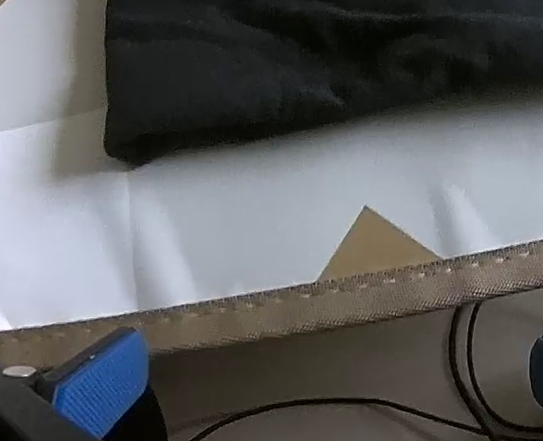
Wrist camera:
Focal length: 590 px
Question: I'd like the distance from the camera to point (x=12, y=93). Answer in centimeters. Tell me briefly.
Answer: Around 24.3 centimetres.

Question: Need depth of point (x=294, y=189) from the camera. Answer in centimeters. Tell me briefly.
Answer: About 21.1 centimetres.

Question: So how far away from us is point (x=418, y=194) in this picture in centimeters? Tell me briefly.
Answer: The camera is 20.5 centimetres from point (x=418, y=194).

Question: Checking: how far is point (x=506, y=138) from my camera right now in centimeters? Tell me briefly.
Answer: About 20.8 centimetres.

Question: Point (x=32, y=211) is how far from the camera in centimeters? Tell me briefly.
Answer: Its depth is about 22.1 centimetres.

Question: I want to know how far point (x=5, y=63) is from the camera. Answer in centimeters. Tell me briefly.
Answer: The depth is 25.0 centimetres.

Question: Tell me the distance between point (x=418, y=194) and point (x=386, y=129). Answer in centimeters. Tell me briefly.
Answer: Around 2.8 centimetres, point to point.

Question: Give me the range from the camera to point (x=386, y=129). Answer in centimeters. Tell me briefly.
Answer: The camera is 21.5 centimetres from point (x=386, y=129).

